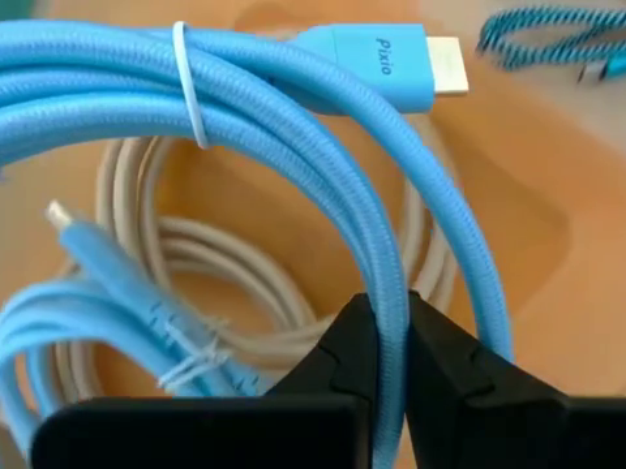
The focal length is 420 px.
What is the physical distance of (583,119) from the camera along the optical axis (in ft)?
0.491

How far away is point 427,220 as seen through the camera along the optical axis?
0.490 ft

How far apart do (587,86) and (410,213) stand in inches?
3.20

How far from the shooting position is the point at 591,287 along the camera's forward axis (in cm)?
15.7

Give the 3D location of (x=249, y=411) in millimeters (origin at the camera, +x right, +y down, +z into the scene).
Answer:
(-5, 14, 35)

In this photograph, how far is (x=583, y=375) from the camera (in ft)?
0.528

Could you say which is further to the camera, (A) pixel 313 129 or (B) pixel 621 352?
(B) pixel 621 352

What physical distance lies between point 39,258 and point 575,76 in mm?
243

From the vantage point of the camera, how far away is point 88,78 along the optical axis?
3.11 inches

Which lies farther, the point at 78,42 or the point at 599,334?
the point at 599,334

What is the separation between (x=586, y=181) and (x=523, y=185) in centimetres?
2.3

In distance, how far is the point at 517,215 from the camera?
0.160 m

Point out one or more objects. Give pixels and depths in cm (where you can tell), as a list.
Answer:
- coiled light-blue cable (248, 117)
- blue coil (381, 282): 8.4 cm
- flat gold-tipped plug (393, 64)
- beige cable (183, 248)

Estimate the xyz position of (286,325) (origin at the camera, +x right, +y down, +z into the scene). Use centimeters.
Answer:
(-1.0, 3.6, 16.9)

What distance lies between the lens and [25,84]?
7.8cm

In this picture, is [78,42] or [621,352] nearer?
[78,42]

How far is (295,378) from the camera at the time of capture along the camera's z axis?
63 millimetres
